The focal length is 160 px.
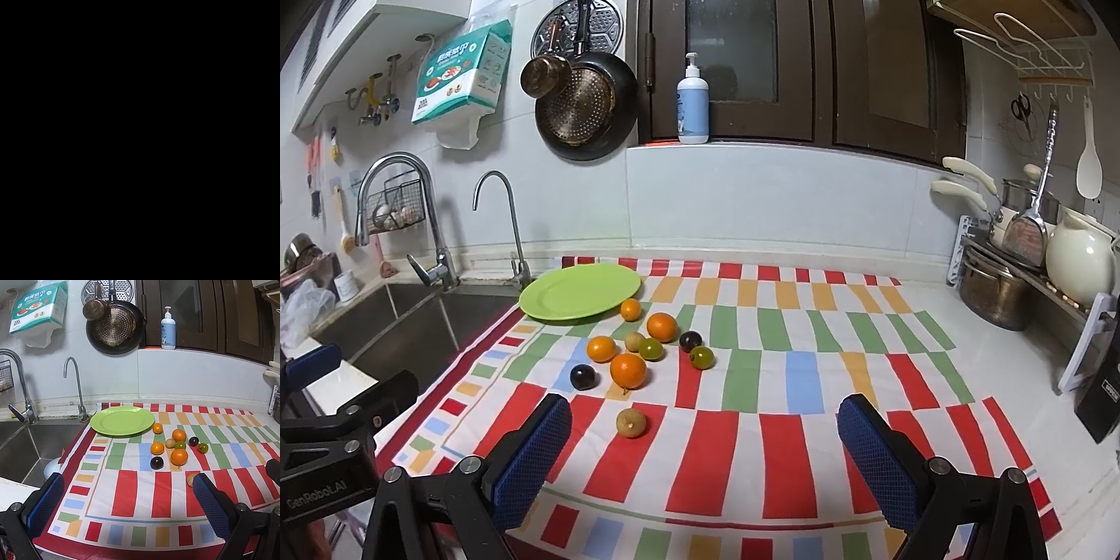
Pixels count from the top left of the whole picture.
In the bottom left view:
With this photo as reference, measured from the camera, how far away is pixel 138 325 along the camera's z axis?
0.491 m

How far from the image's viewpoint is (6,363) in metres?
0.556

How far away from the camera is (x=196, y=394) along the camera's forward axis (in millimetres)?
641

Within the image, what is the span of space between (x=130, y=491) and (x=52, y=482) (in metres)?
0.222

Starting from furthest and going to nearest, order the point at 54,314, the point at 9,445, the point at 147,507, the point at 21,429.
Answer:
the point at 21,429, the point at 9,445, the point at 54,314, the point at 147,507

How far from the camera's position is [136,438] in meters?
0.451

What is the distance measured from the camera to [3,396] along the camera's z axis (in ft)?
2.119

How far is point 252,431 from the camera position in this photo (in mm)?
473

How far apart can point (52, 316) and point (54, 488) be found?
0.581m

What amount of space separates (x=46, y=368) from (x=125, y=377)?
372 millimetres

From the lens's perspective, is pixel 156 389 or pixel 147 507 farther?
pixel 156 389

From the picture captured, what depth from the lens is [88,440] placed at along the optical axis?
440mm

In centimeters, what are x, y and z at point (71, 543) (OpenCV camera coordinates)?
(-10.4, 19.3, 16.7)

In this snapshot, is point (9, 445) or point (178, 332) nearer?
point (9, 445)

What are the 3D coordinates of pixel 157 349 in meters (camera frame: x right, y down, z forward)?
(0.074, -0.282, 0.574)

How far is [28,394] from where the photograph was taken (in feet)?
1.823

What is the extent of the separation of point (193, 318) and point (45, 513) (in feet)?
2.546
